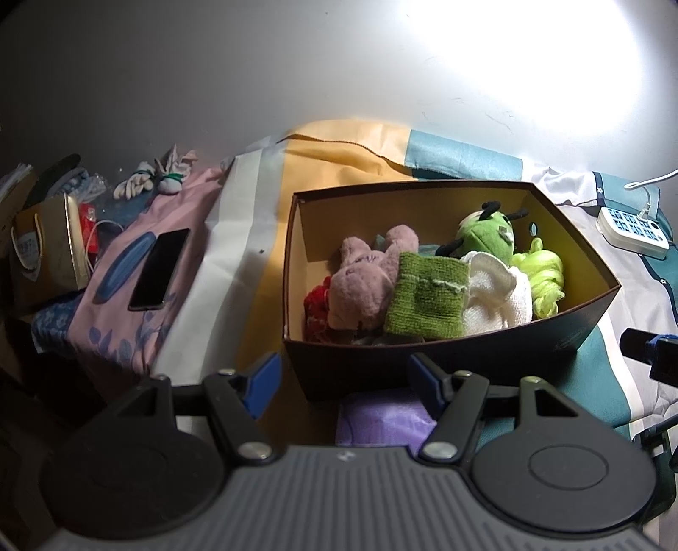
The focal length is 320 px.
If this image were projected onto a thin translucent screen, which side of the pink plush near (361, 289) would the green plush toy near (486, 230) seem to be on, right or left, to someone standing behind the screen? left
Would sliding the green plush toy near (486, 230) leftward in the image start closing the horizontal gap to the pink plush near (361, 289)? yes
